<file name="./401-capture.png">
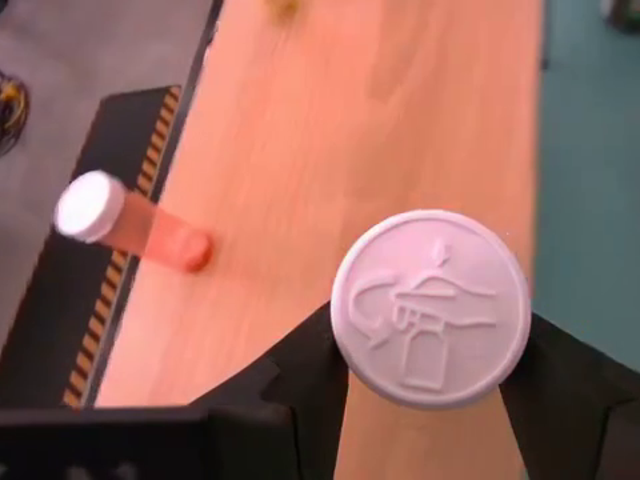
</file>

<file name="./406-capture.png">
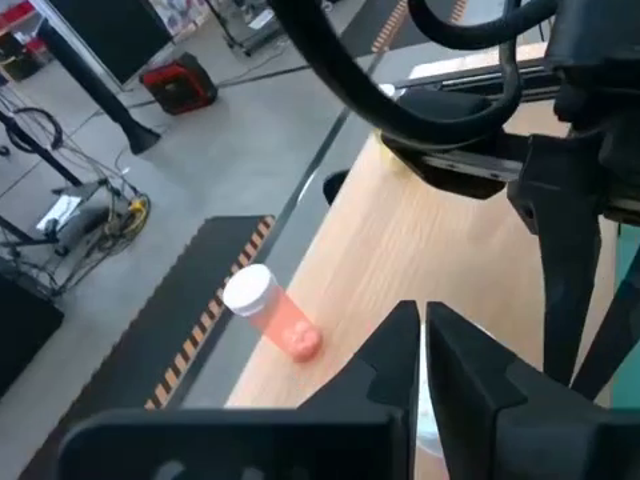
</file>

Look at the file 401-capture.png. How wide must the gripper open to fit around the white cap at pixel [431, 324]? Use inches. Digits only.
1.5

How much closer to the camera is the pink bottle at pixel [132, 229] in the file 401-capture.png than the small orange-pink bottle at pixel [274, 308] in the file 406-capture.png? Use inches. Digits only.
1.7

